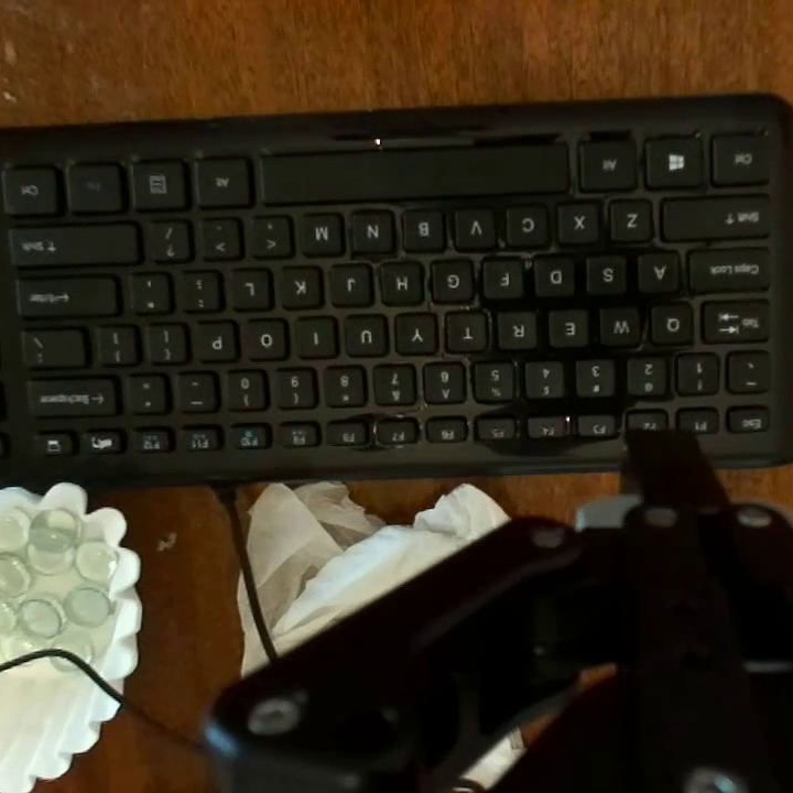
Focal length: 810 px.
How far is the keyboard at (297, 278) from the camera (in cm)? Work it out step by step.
True span ≈ 13.5 cm
Edge pixels: (292, 116), (304, 478)
Span in pixels = √((304 − 292)² + (478 − 116)²) = 362 px
Depth = focal length × true span / span in pixels = 810 × 13.5 / 362 = 30.2 cm
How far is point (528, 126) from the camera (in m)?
0.290
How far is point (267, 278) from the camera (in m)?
0.297
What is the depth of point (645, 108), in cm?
29.0
